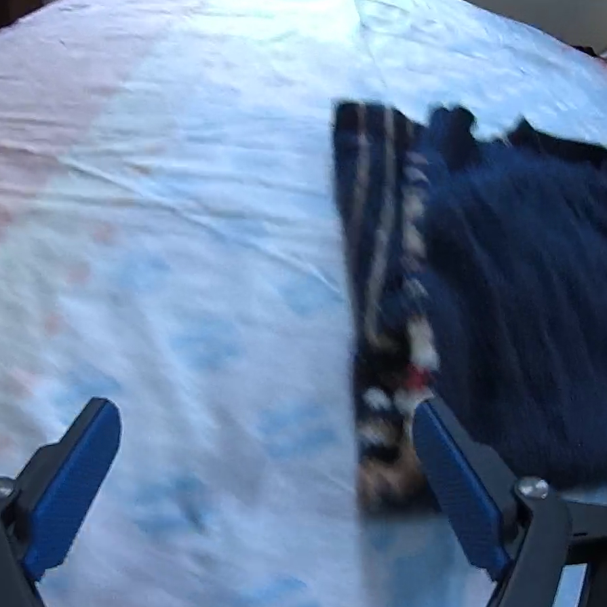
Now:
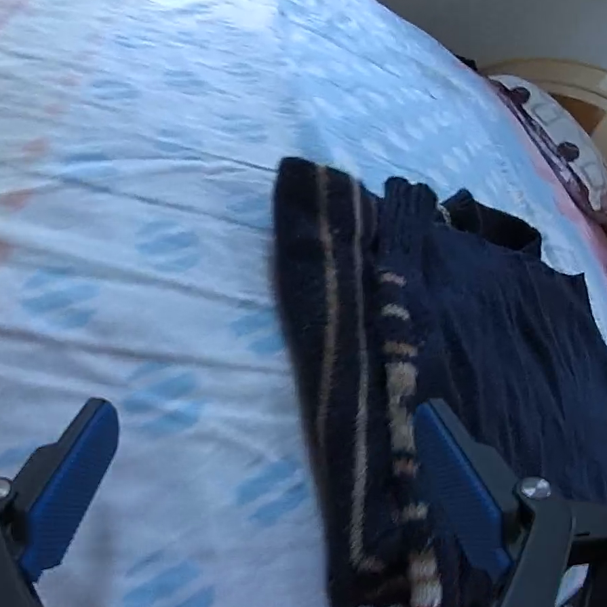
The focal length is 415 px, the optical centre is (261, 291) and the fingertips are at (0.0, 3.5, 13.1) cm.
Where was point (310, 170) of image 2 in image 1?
[354, 108]
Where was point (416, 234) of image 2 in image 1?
[450, 138]
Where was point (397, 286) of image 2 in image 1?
[418, 162]
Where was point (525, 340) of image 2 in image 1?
[597, 232]
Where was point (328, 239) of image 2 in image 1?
[365, 143]
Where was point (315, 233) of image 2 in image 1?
[356, 140]
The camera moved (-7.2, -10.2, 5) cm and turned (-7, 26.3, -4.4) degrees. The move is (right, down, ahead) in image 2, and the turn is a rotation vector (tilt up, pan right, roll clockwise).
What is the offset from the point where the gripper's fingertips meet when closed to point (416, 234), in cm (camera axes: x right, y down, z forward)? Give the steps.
Match in image 1: (450, 138)
Lens distortion: too large to triangulate
Depth by eye ≈ 23.0 cm
Right of the camera ≈ 9.1 cm
Down from the camera ≈ -3.3 cm
From the fingertips = (right, down, depth) - fingertips = (9.1, -3.3, 23.0) - (0.0, 3.5, 13.1) = (9.1, -6.8, 9.9) cm
Would closing now pinch that exact spot? no
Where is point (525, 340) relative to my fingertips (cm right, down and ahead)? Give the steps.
Match in image 1: (597, 232)
Lens distortion: too large to triangulate
Depth by eye ≈ 26.9 cm
Right of the camera ≈ 20.2 cm
Down from the camera ≈ 3.8 cm
From the fingertips = (right, down, depth) - fingertips = (20.2, 3.8, 26.9) - (0.0, 3.5, 13.1) = (20.2, 0.3, 13.8) cm
Would closing now pinch that exact spot? no
